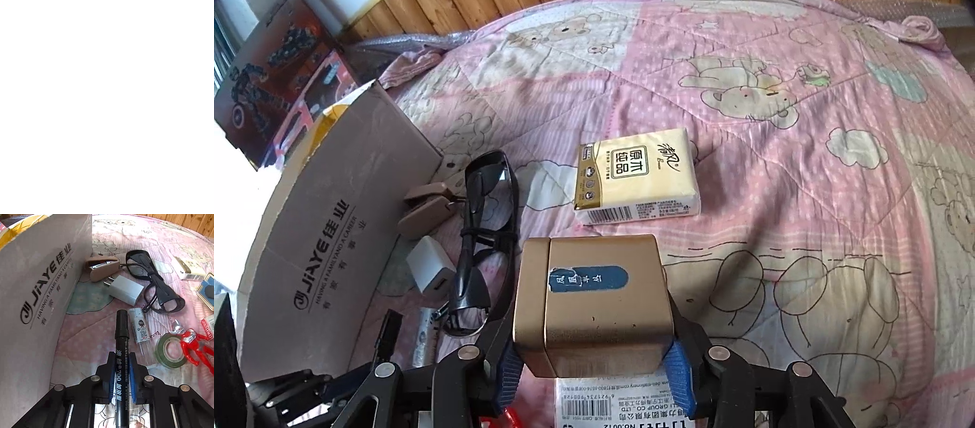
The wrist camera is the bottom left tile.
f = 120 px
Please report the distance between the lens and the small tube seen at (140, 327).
145 millimeters.
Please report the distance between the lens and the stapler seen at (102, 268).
176 millimeters.
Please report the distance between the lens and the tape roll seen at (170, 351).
135 millimeters.
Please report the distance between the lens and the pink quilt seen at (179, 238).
302 millimeters.
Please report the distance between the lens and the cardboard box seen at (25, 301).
75 millimeters.
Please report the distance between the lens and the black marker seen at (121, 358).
111 millimeters.
